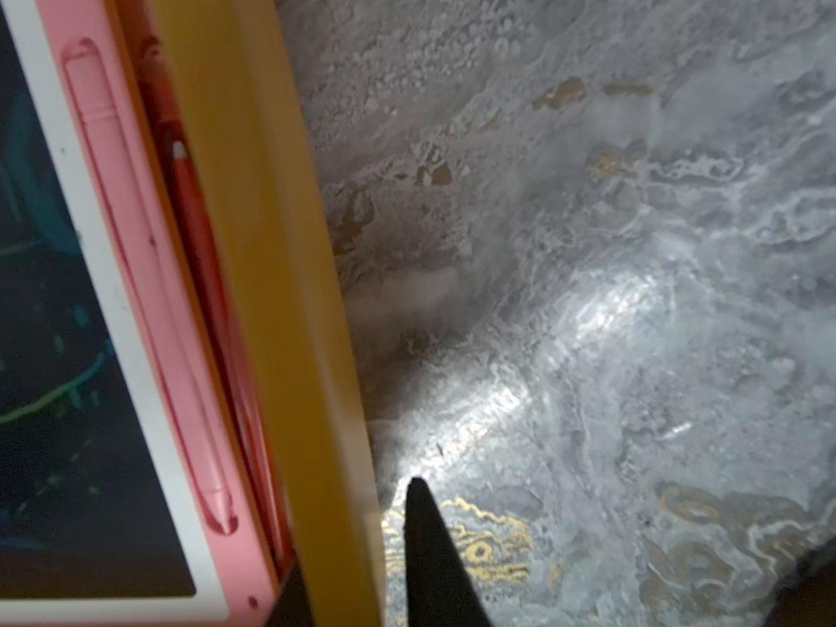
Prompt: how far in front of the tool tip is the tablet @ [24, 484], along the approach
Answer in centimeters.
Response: 1.6

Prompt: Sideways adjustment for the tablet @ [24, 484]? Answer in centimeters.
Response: 10.2 left

